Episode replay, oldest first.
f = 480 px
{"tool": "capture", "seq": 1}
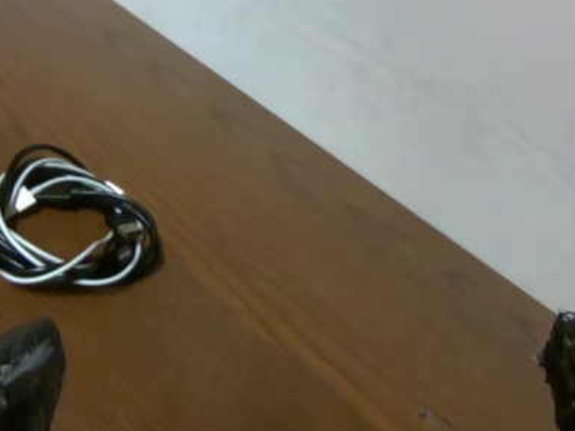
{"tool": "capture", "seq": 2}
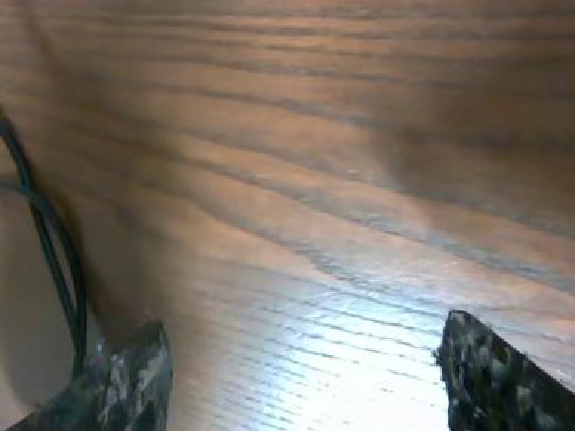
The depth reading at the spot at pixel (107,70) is 21.0 centimeters.
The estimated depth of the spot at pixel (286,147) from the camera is 17.4 centimeters.
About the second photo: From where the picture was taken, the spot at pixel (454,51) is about 14.8 centimeters away.
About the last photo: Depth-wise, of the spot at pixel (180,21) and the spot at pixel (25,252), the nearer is the spot at pixel (180,21).
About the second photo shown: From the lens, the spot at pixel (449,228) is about 15.1 centimeters away.
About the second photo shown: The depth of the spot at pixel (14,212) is 24.1 centimeters.
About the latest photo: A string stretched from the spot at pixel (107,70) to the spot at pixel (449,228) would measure 15.9 centimeters.
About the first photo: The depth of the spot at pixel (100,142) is 42.7 centimeters.
